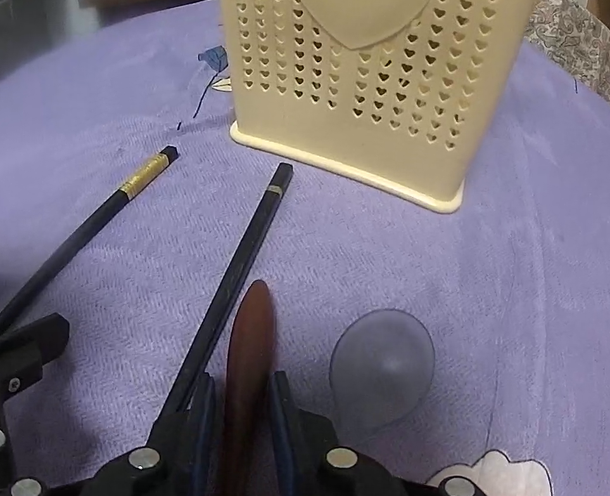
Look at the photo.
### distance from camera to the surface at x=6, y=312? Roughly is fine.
13 cm

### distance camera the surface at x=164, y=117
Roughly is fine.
22 cm

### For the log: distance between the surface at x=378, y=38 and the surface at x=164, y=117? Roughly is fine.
14 cm

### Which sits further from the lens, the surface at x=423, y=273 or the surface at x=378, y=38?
the surface at x=423, y=273

